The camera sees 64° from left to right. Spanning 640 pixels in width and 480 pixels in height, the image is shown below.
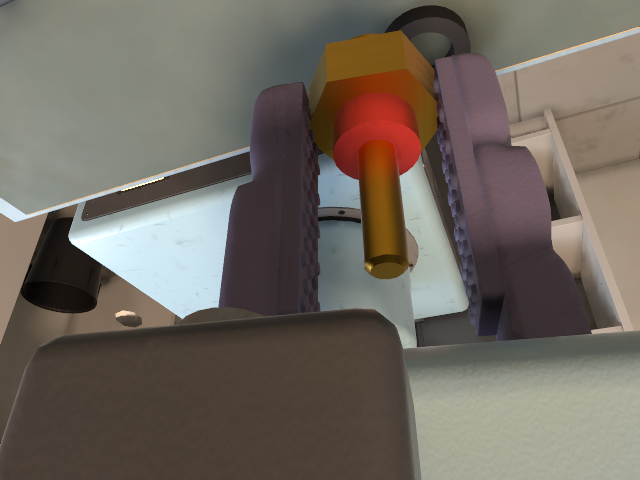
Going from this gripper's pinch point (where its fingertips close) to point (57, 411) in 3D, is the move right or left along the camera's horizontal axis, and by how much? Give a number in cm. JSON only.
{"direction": "left", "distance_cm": 1.9}

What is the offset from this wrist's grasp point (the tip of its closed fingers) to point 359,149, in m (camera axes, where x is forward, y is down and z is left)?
(-0.012, 0.012, -0.009)

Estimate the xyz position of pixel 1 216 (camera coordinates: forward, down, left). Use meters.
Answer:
(1.361, -0.063, 0.852)

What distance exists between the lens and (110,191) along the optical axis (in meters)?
0.307

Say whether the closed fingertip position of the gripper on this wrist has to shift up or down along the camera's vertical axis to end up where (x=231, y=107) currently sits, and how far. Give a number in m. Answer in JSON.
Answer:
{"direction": "up", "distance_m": 0.033}

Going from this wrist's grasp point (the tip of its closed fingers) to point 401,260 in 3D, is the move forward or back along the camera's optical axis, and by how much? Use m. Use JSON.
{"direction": "back", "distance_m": 0.028}

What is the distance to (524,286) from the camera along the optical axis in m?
0.072

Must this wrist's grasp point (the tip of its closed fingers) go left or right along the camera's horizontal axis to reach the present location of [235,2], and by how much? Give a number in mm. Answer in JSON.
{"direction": "left", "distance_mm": 31}

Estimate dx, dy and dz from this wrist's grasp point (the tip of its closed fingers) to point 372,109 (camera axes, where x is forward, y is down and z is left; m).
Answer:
(-0.016, 0.005, -0.012)

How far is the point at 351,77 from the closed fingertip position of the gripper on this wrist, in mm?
18

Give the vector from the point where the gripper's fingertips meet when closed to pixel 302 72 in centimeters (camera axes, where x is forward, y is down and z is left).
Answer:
(10.9, -4.4, 0.6)

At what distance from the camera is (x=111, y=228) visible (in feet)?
1.472

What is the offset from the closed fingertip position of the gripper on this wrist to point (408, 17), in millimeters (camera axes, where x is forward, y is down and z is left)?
(83, -57, -36)

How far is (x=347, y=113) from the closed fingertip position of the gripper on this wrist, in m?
0.016

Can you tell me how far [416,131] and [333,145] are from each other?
17 millimetres

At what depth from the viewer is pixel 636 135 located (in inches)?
58.55

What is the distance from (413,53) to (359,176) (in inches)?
1.11

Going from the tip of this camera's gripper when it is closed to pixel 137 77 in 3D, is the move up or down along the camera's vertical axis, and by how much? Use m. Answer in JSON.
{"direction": "up", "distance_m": 0.042}

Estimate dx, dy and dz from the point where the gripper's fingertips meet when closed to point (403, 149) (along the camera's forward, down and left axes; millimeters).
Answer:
(-11, 11, -18)

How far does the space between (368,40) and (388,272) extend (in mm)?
49
